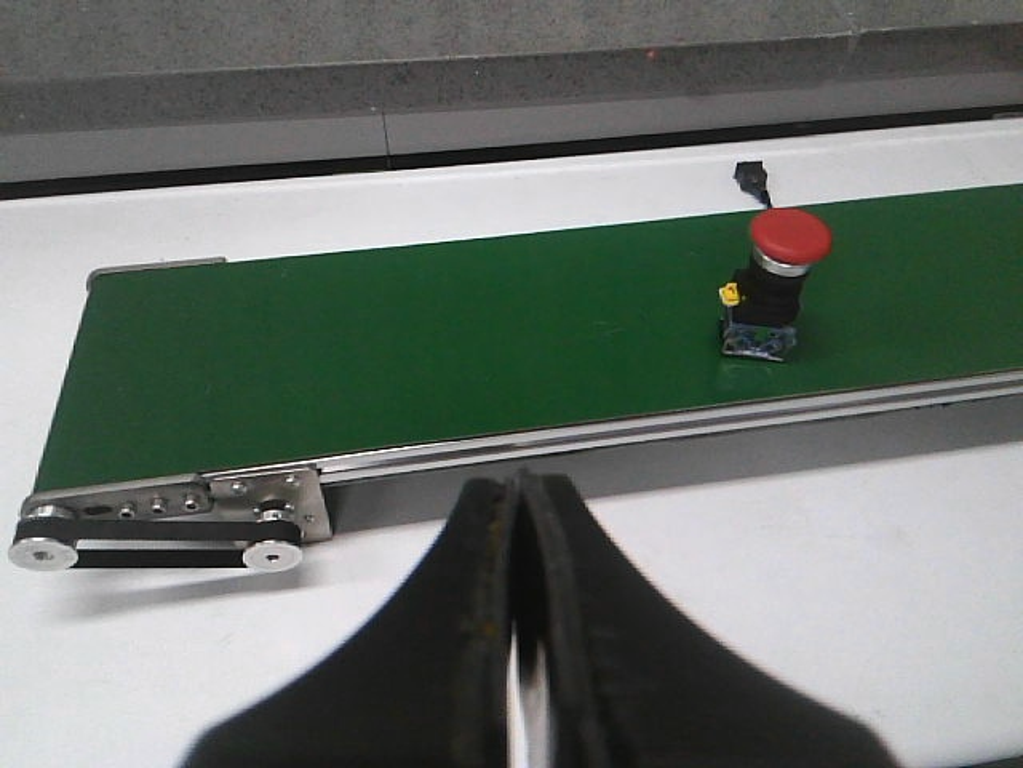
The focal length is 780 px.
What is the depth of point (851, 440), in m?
0.464
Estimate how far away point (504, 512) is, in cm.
10.5
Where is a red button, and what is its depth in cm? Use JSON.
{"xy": [790, 236], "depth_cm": 37.2}
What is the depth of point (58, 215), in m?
0.601
